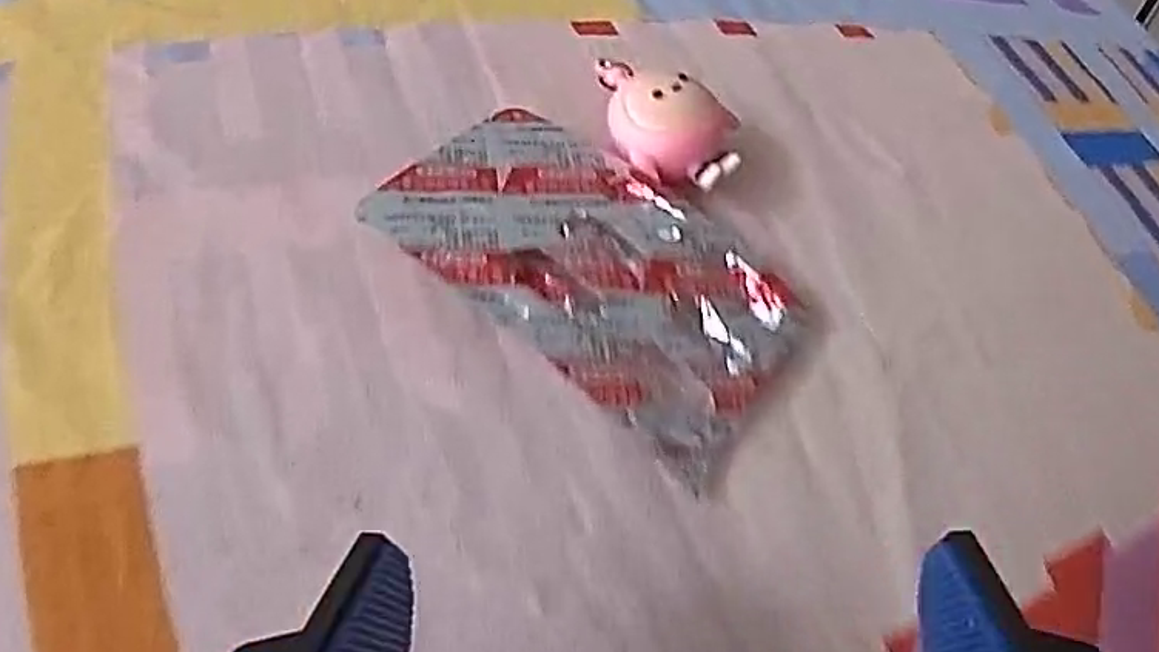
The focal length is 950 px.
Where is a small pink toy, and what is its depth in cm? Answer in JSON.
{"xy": [672, 125], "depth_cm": 22.3}
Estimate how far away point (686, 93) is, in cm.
22.6
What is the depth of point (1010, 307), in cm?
25.7
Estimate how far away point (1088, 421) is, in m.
0.239
